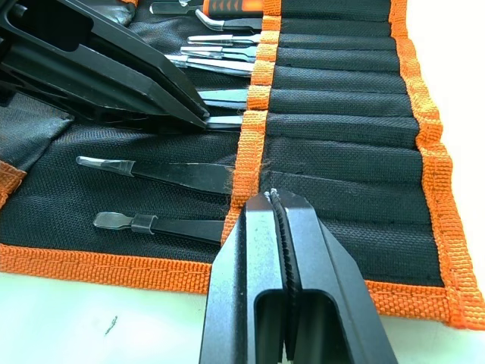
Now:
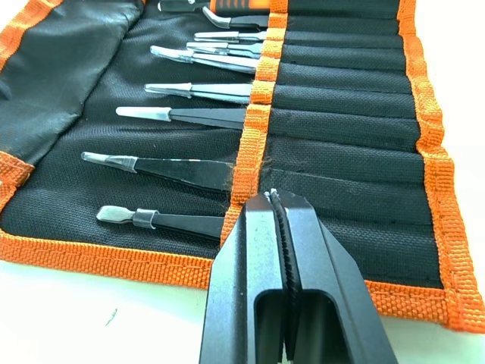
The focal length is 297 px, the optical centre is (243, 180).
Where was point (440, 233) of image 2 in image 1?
[439, 231]
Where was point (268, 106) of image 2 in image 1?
[265, 111]
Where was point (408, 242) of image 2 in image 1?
[408, 242]
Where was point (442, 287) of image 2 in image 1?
[443, 286]
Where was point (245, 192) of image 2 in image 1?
[246, 195]
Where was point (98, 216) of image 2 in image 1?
[95, 223]
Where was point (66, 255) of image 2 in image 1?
[63, 264]
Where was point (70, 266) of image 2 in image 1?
[67, 275]
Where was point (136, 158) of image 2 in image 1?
[132, 162]
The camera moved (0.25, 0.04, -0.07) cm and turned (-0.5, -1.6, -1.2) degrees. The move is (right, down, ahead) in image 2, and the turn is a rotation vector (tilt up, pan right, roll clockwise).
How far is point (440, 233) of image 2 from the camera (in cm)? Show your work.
Match in image 1: (439, 231)
Lens distortion: small
Without the rotation = (439, 231) rotated by (0.5, 1.6, 1.2) degrees = (450, 234)
Disparity in x = 450 - 440 = 10 px
Pixels from centre = 450 - 243 = 207 px
Depth = (focal length · move right - pixels from centre · move ahead) / disparity = (297 · 0.25 - 207 · (-0.07)) / 10 = (74.25 - (-14.49)) / 10 = 88.74 / 10 = 8.9 cm
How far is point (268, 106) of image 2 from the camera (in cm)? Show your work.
Match in image 1: (265, 111)
Lens distortion: small
Without the rotation = (265, 111) rotated by (0.5, 1.6, 1.2) degrees = (275, 109)
Disparity in x = 275 - 268 = 7 px, too small to triangulate
Depth ≈ 13.1 cm
